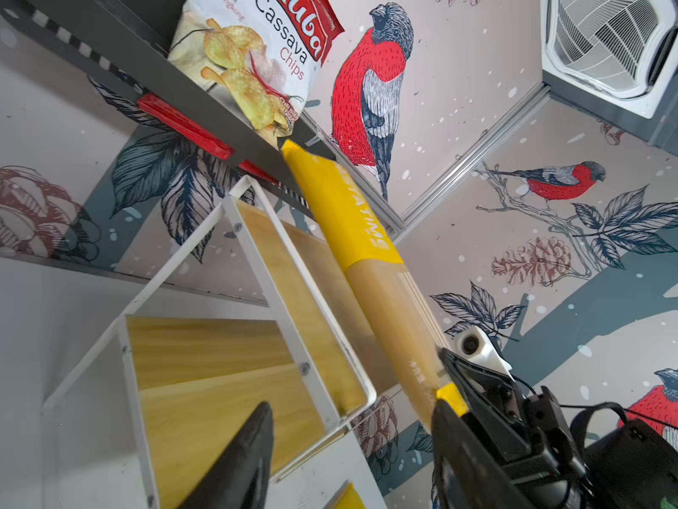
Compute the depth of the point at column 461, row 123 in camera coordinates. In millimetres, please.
roughly 733 mm
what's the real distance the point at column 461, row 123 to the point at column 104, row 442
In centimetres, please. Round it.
roughly 89 cm
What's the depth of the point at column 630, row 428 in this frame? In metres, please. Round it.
roughly 0.23 m
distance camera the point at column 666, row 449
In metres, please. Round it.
roughly 0.21 m
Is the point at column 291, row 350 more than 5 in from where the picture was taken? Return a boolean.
true
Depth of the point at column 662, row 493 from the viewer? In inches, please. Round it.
roughly 8 in
